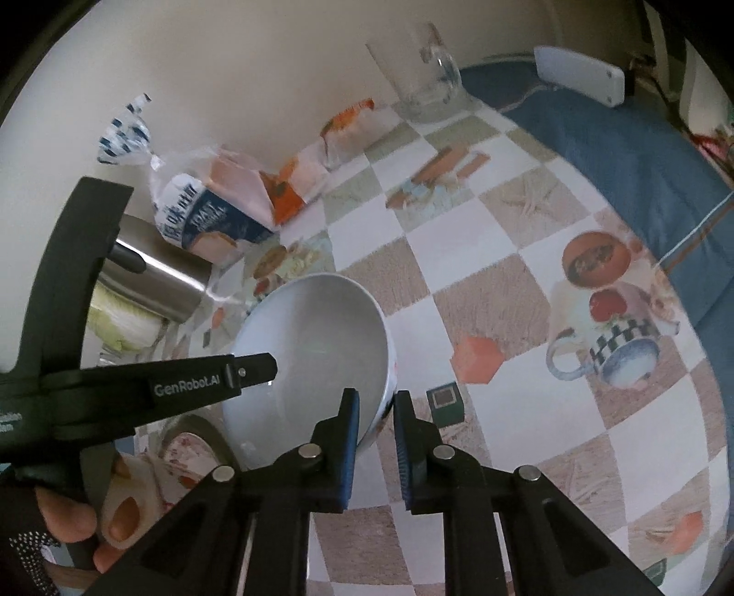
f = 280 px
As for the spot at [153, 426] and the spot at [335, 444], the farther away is the spot at [153, 426].
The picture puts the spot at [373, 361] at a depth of 13.9 cm.
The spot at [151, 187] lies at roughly 24.4 cm from the camera.
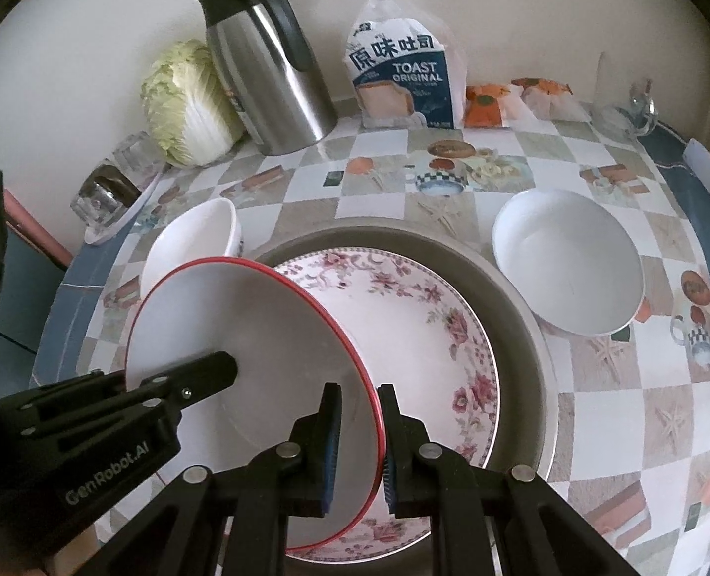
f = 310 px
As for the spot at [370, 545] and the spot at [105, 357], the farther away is the spot at [105, 357].
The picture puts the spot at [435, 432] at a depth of 14.7 cm.
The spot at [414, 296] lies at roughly 17.8 cm from the camera.
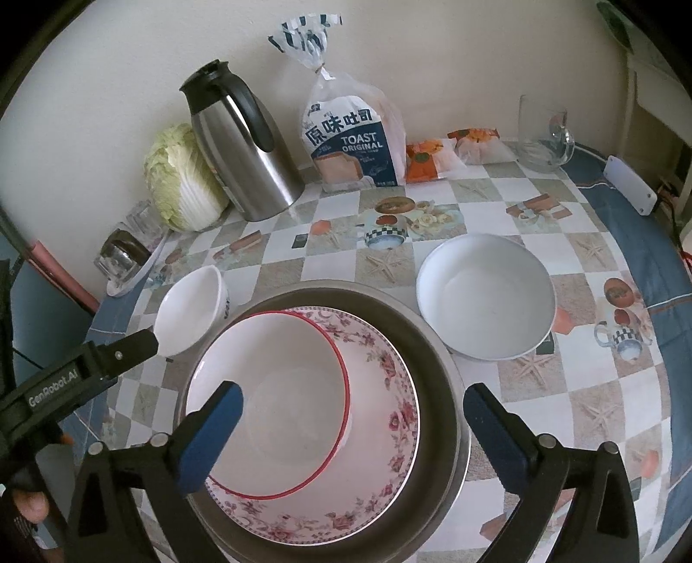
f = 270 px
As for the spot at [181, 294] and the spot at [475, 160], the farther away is the spot at [475, 160].
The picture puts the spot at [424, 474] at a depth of 12.9 cm.
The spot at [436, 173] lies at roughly 32.8 cm from the camera.
